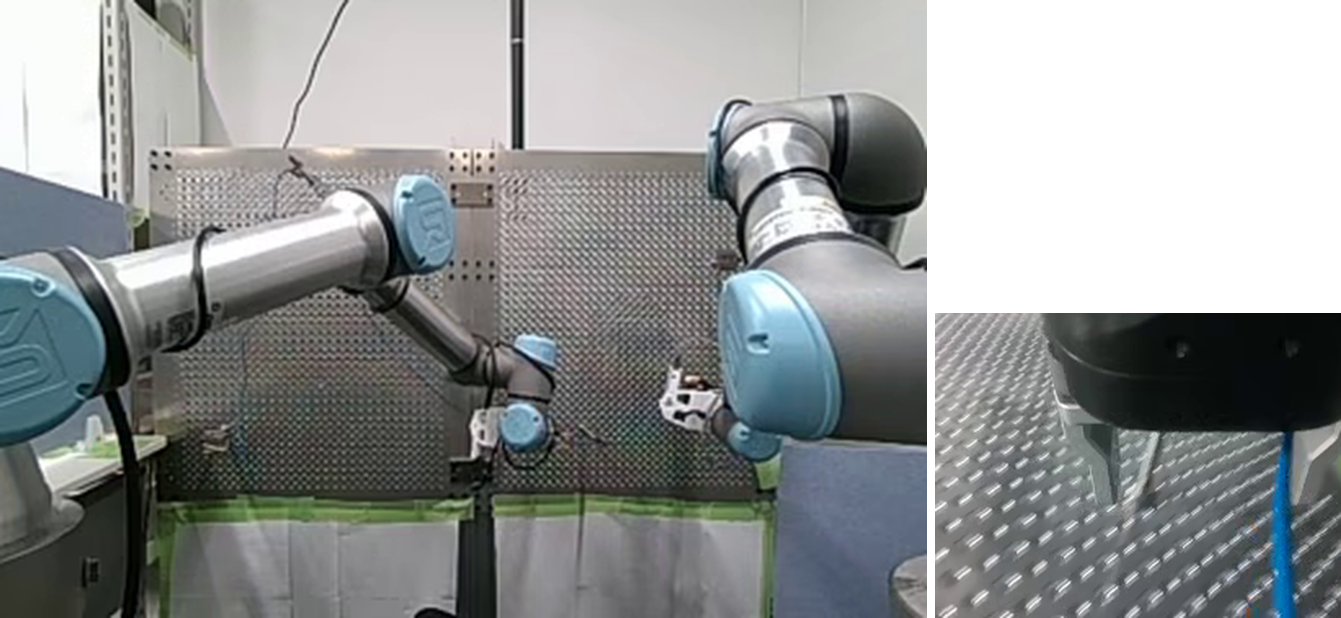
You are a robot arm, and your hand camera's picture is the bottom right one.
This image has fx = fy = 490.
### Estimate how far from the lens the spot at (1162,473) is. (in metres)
approximately 0.308 metres

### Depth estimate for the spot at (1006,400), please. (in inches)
approximately 13.5 inches

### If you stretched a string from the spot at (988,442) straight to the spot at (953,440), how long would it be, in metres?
approximately 0.018 metres

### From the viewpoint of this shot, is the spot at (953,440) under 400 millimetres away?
yes

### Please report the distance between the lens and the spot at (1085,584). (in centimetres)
approximately 21.3 centimetres

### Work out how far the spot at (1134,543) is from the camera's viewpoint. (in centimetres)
approximately 24.3 centimetres

